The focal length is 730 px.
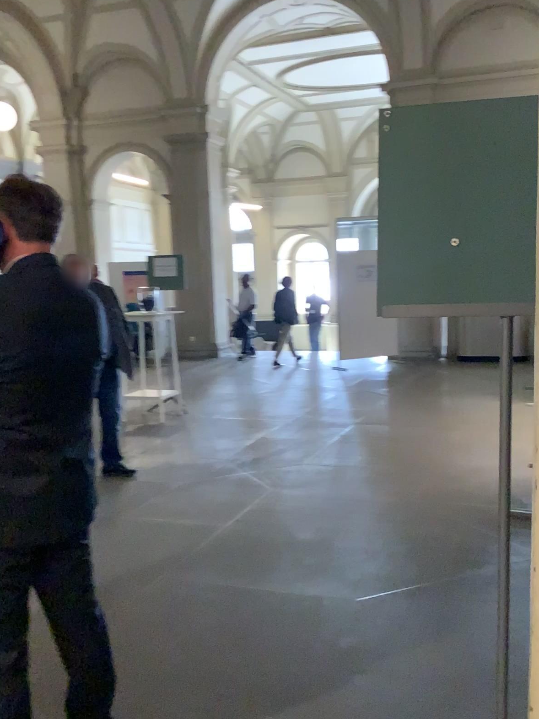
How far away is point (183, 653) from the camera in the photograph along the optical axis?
115 inches

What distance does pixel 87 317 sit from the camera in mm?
1952

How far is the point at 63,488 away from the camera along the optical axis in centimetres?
196

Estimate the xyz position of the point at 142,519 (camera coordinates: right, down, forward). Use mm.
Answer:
(-793, 1002, 4566)

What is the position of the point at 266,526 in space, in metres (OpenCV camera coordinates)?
(-0.02, 1.01, 4.41)

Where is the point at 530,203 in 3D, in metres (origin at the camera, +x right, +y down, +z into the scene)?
(0.48, -0.29, 1.35)

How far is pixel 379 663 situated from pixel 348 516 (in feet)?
5.75

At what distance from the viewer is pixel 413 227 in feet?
4.63

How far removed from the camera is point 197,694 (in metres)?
2.63

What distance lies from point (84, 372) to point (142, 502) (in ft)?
10.2

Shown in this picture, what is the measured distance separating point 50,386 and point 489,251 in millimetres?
1139

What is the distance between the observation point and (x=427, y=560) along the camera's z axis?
3761 mm

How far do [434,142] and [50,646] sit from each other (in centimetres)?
253

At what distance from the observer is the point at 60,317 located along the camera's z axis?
190cm

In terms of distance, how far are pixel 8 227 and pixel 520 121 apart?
1290 mm

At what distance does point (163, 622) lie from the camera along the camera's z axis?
3.18 metres

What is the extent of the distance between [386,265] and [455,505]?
3.50 m

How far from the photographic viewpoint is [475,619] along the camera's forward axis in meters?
3.12
